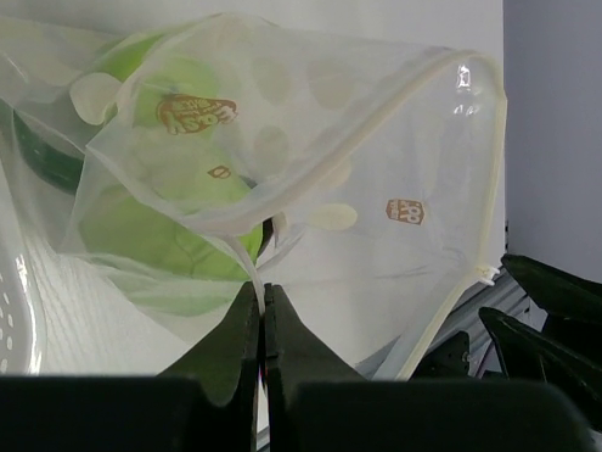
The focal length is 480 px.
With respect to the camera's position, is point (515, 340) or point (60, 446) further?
point (515, 340)

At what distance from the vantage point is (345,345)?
0.518 meters

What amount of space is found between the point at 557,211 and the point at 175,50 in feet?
2.156

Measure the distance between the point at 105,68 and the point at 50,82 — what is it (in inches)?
1.34

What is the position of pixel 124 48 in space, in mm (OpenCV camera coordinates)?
(-115, -116, 303)

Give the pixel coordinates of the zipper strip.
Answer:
(360, 124)

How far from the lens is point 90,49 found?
0.294 meters

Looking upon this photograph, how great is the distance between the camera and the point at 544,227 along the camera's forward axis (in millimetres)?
776

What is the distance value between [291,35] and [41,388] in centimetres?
40.2

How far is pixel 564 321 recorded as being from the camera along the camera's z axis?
0.294 metres

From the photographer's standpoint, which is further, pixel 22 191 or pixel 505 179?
pixel 505 179

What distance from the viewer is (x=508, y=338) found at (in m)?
0.264

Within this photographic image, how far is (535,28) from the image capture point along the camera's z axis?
0.697m

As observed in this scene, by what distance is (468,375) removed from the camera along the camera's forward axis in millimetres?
656

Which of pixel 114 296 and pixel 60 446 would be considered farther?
pixel 114 296

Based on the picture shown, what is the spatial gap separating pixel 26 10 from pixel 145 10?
7.7 centimetres

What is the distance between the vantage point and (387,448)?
0.031 meters

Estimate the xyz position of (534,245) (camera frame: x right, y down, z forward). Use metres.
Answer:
(0.381, 0.032, 0.796)
